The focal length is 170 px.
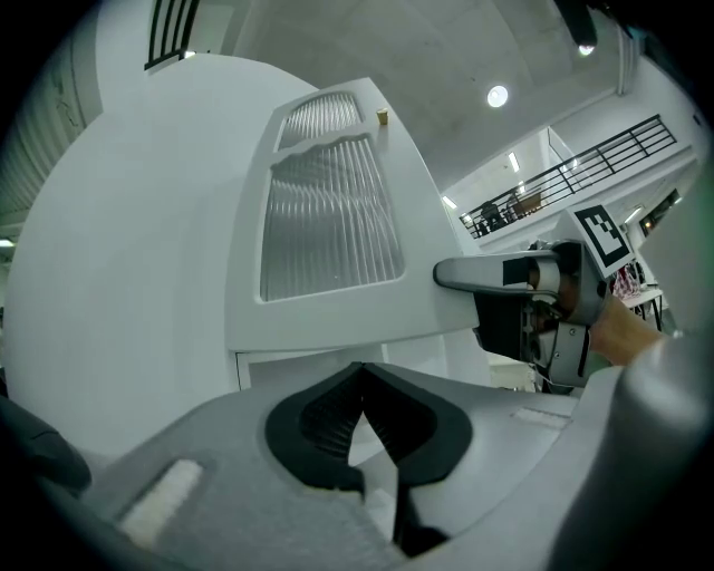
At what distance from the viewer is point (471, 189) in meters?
4.54

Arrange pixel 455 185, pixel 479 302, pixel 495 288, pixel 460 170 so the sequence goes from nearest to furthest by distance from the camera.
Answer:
1. pixel 495 288
2. pixel 479 302
3. pixel 460 170
4. pixel 455 185

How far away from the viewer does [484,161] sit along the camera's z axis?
11.374ft

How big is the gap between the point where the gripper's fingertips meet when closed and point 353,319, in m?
0.05

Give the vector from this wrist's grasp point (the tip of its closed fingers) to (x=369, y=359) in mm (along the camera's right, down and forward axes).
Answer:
(19, 133, 274)

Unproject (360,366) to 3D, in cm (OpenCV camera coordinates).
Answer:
(0.2, 5.3, 9.9)

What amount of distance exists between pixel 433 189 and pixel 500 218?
5.44m

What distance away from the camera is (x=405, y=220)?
0.571 feet

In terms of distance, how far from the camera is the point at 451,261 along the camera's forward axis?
129 millimetres

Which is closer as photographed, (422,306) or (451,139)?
(422,306)

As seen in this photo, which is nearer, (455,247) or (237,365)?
(455,247)

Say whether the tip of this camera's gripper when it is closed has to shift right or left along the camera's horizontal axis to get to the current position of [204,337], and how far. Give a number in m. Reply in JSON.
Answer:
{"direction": "left", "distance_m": 0.236}

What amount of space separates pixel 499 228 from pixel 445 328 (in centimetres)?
535.1

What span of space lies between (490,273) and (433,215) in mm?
89

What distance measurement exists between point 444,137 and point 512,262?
16.819ft

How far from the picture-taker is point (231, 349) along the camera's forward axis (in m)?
0.19

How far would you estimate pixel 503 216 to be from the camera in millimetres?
3595

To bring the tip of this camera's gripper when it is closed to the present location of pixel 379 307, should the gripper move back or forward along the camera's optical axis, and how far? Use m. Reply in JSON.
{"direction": "forward", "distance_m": 0.047}

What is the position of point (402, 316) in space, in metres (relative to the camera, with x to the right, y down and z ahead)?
(0.040, 0.031, 0.150)

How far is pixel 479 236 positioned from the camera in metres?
4.04

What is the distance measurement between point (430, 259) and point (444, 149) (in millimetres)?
5324

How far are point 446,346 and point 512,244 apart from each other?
4.22 metres

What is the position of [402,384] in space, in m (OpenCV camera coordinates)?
(0.022, 0.051, 0.076)

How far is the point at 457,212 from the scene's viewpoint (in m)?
4.82

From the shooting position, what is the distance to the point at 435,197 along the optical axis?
0.17 m

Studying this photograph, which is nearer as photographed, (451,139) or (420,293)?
(420,293)

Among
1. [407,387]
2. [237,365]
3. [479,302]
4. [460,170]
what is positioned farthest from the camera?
[460,170]
